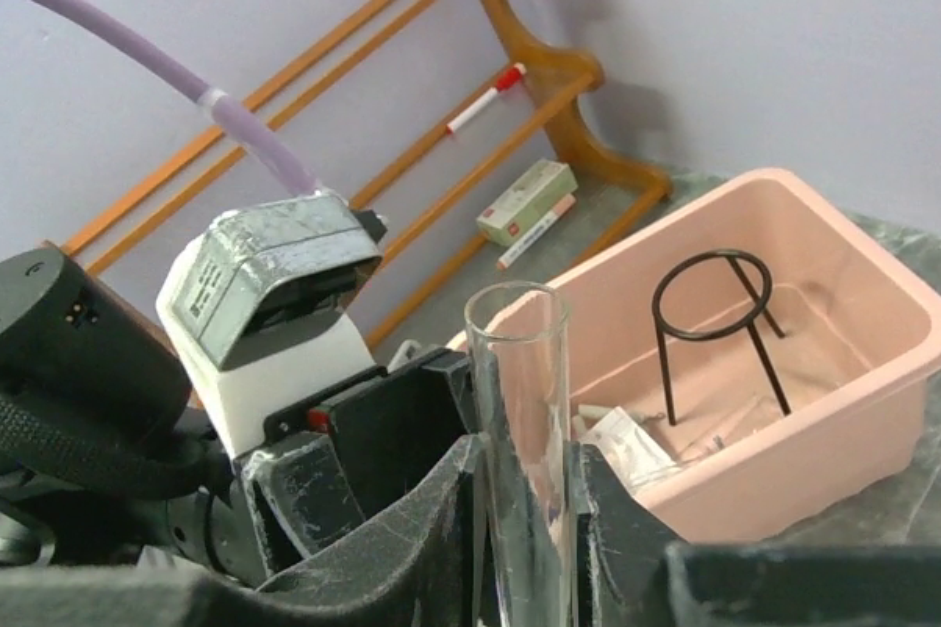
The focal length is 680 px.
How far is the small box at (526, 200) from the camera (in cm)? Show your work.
Physical span: about 12.5 cm
Opposite edges: (485, 237), (566, 166)
Span in pixels = sqrt((566 - 485)^2 + (237 - 166)^2) = 108 px
Depth = focal length * physical span / span in pixels = 680 * 12.5 / 108 = 78.7 cm
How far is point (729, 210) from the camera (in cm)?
49.7
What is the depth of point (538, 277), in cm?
75.5
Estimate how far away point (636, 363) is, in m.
0.57
